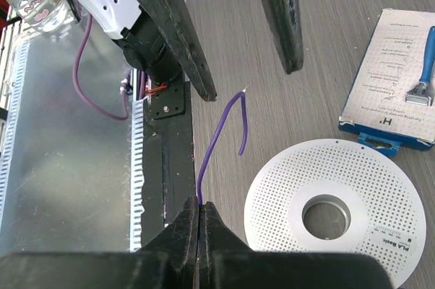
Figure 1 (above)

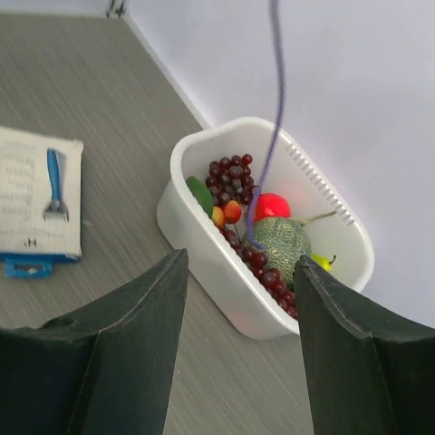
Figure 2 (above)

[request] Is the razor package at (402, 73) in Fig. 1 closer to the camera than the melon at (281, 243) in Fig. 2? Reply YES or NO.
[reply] YES
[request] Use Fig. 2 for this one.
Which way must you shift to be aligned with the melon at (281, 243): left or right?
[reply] right
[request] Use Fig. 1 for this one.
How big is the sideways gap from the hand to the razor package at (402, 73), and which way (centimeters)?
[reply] right 26.9 cm
